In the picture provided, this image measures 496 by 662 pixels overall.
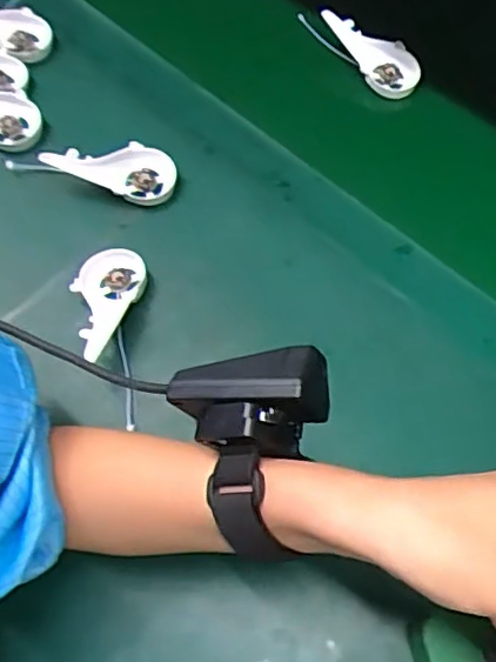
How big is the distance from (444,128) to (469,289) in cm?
20.4

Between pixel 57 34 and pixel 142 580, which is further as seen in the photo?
pixel 57 34

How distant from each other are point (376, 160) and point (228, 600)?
44.5 centimetres

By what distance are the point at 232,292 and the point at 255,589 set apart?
201mm

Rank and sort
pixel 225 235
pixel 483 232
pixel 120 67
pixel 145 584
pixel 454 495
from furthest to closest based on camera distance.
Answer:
pixel 483 232
pixel 120 67
pixel 225 235
pixel 145 584
pixel 454 495

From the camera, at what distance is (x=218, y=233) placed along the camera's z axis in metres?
0.511

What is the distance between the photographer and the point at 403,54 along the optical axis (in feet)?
1.887

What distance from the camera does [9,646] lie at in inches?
15.12

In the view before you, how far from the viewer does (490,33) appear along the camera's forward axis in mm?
1116

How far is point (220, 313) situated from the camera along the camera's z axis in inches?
18.94

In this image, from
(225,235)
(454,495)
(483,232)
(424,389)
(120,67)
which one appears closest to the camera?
(454,495)

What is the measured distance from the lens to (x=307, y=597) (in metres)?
0.384

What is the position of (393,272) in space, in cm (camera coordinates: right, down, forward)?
(10.3, -4.2, 47.8)

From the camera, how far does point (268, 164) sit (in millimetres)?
532

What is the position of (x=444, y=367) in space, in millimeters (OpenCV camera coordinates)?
(130, 24, 445)

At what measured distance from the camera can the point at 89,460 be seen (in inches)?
13.54

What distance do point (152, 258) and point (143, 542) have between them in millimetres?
227

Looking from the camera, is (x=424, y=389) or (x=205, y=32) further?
(x=205, y=32)

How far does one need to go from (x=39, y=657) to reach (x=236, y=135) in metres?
0.401

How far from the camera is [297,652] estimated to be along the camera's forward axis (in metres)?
0.375

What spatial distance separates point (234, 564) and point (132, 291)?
0.199m

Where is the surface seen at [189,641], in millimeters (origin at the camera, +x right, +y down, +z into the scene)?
(-32, 172, 384)
